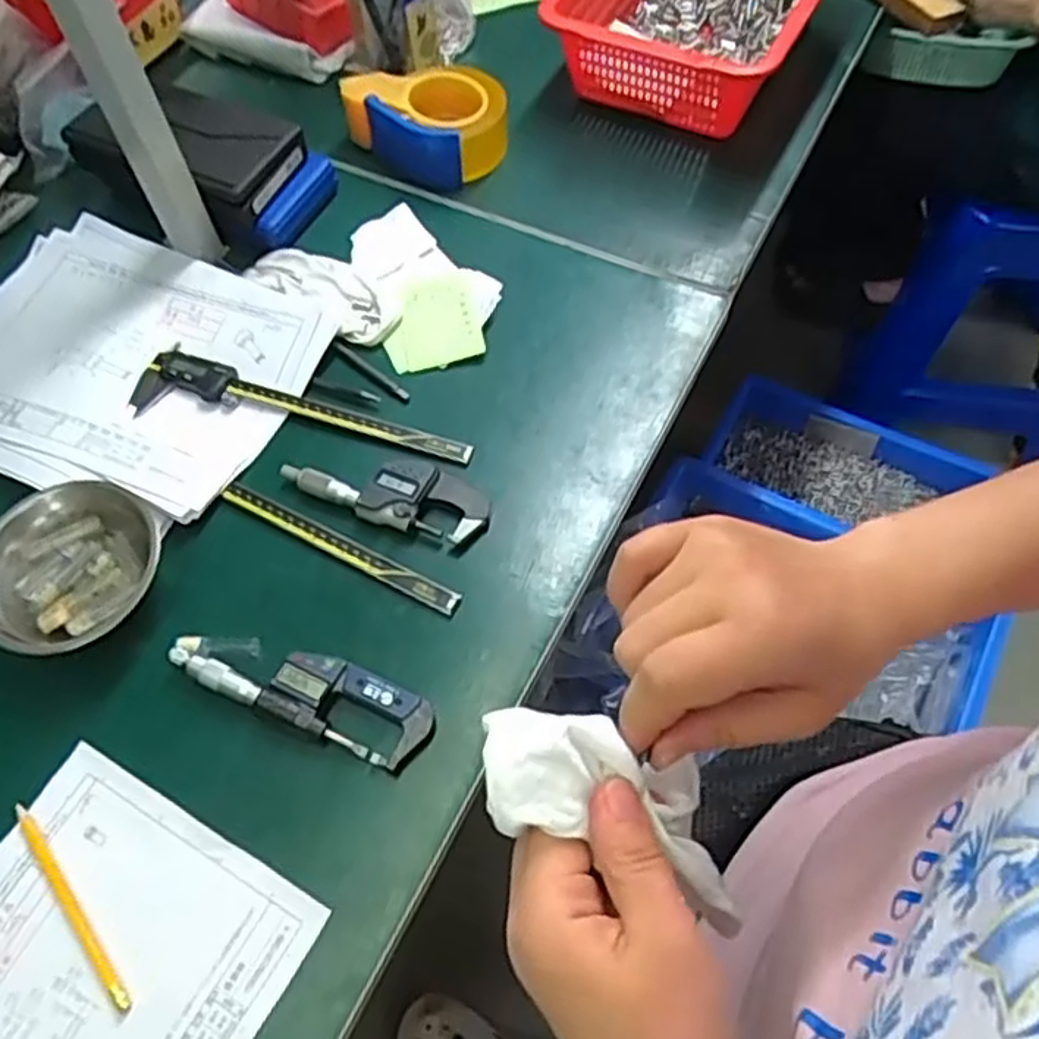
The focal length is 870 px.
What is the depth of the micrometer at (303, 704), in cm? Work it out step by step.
Edges: (187, 637), (425, 745)
Physical size across the line of sight ≈ 17.8 cm
Size in the image = √((425 − 187)² + (745 − 637)²) = 261 px
Depth = focal length × physical size ÷ size in the image = 870 × 17.8 ÷ 261 = 59.3 cm
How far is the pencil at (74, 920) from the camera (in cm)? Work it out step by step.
Edges: (17, 806), (128, 1013)
Physical size across the line of sight ≈ 14.6 cm
Size in the image = √((128 − 17)² + (1013 − 806)²) = 235 px
Depth = focal length × physical size ÷ size in the image = 870 × 14.6 ÷ 235 = 54.1 cm
